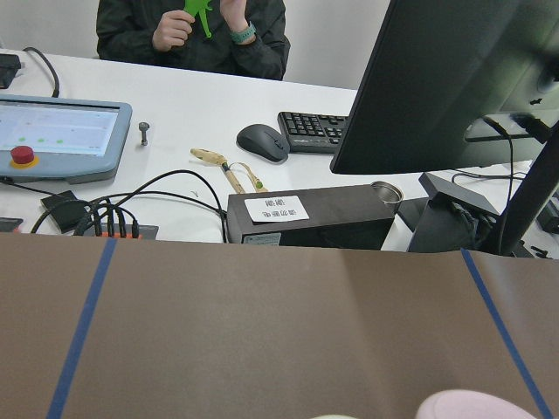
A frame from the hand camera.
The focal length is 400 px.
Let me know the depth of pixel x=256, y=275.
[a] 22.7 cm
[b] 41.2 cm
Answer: b
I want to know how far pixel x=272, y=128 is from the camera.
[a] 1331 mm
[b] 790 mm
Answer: b
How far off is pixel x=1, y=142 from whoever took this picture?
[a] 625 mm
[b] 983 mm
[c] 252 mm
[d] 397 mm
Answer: a
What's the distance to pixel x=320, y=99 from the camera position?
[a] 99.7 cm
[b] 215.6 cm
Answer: a
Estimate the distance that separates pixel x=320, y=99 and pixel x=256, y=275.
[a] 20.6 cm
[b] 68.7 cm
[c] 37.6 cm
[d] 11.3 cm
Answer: b
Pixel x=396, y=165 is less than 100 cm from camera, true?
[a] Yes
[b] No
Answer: a
